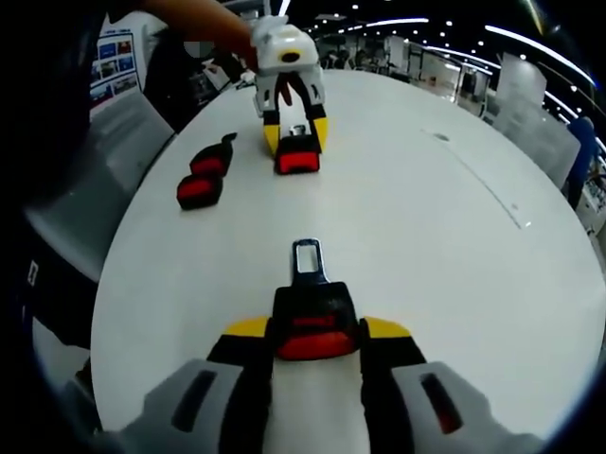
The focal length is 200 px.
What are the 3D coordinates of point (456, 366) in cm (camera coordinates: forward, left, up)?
(9.0, -10.6, -9.9)

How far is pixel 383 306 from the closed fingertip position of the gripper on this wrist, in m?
0.048

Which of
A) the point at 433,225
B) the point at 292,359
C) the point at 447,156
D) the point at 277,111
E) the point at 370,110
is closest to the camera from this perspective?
the point at 292,359

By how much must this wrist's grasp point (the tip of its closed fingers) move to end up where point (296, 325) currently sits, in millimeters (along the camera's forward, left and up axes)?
(-26, 12, 10)

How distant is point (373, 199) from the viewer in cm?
19.9

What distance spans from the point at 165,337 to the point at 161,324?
0.012 meters

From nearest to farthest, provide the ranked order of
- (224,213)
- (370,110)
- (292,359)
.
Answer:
1. (292,359)
2. (224,213)
3. (370,110)

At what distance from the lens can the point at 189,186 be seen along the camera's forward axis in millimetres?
184

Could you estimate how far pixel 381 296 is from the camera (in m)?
0.134

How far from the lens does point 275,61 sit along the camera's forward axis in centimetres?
17.9

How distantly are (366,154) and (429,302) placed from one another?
8.29 inches

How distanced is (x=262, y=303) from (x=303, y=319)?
0.045 m

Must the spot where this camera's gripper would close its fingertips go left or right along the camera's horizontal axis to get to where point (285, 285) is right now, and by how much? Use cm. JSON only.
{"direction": "left", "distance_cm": 2.3}

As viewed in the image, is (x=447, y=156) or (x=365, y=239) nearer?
(x=365, y=239)

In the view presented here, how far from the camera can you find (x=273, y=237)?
0.566 feet

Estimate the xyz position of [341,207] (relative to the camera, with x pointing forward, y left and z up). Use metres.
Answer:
(0.193, -0.030, 0.023)

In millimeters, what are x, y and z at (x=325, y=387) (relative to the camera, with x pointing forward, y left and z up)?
(96, -9, -97)

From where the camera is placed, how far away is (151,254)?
0.163 metres

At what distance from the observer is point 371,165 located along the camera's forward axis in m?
0.240

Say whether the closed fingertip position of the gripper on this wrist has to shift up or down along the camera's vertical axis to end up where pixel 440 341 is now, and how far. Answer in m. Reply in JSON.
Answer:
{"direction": "down", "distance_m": 0.019}

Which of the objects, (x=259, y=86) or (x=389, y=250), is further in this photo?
(x=259, y=86)

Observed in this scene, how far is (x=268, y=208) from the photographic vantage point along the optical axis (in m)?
0.196

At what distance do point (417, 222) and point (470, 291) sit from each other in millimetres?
86

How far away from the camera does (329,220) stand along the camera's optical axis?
182 millimetres

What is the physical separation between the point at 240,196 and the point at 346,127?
0.788 feet

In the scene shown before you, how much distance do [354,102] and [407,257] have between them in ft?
1.598
